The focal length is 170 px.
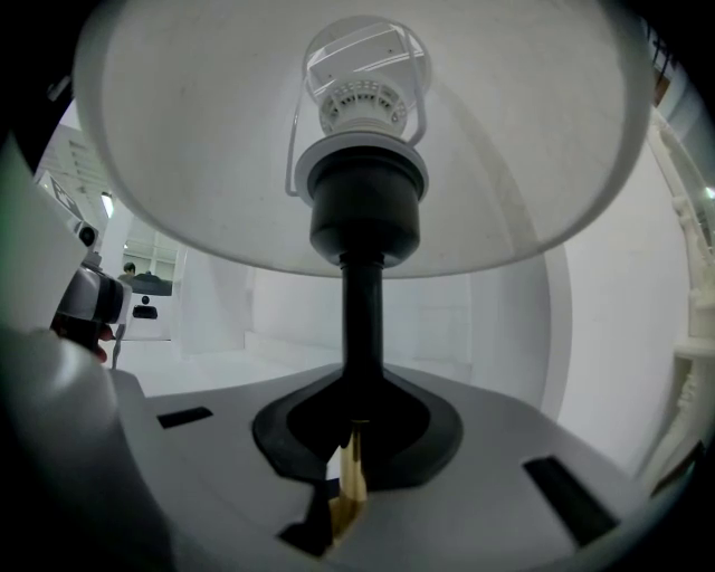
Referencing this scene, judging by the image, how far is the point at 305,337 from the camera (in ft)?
1.358

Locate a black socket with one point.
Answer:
[366,207]

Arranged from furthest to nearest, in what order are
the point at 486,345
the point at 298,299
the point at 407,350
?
the point at 298,299
the point at 407,350
the point at 486,345

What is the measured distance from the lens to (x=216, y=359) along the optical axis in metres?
0.395

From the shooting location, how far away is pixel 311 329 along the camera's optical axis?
0.409 m

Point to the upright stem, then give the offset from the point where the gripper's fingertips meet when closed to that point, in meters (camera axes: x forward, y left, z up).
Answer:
(362,324), offset (-0.020, -0.008, 0.031)

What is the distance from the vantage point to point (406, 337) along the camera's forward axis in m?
0.309

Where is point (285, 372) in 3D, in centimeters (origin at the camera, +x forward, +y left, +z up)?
(42.2, 21.5, -25.4)

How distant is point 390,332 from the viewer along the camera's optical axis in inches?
12.74

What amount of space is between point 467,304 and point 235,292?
2.123 ft

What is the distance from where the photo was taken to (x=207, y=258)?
408 millimetres

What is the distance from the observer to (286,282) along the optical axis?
0.470m

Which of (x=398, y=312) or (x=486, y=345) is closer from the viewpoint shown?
(x=486, y=345)

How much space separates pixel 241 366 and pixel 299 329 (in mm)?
244

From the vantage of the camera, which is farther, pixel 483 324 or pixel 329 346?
pixel 329 346

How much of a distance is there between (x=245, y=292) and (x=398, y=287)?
1.692 ft

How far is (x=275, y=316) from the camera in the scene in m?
0.475

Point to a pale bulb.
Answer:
(364, 67)

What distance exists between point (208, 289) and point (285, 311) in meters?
0.259

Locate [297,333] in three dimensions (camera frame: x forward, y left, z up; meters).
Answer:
(0.428, 0.171, -0.136)
